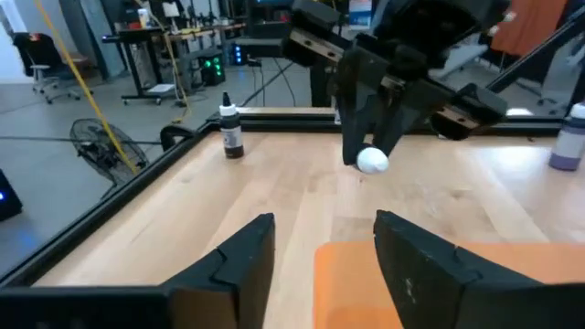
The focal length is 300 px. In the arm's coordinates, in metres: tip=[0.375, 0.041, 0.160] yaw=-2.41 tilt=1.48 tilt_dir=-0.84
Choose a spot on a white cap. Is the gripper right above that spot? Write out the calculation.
White cap: pixel (372, 159)
Where the gripper would land: below the image
Error right in the image ≈ 0.037 m
Error up in the image ≈ 0.077 m
Image right, in the arm's axes = (cos(yaw), sin(yaw)) = (cos(-2.41), sin(-2.41)) = (-0.744, -0.668)
Image up, in the arm's axes = (-sin(yaw), cos(yaw)) = (0.668, -0.744)
Move = error right × image right + error up × image up = 0.037 × (-0.744, -0.668) + 0.077 × (0.668, -0.744) = (0.024, -0.082) m
Goal = tip + move = (0.375, 0.041) + (0.024, -0.082) = (0.399, -0.041) m
Distance to move = √(0.024² + (-0.082)²) = 0.085 m
Lined up (within 0.02 m)? 0.085 ≥ 0.02, so no
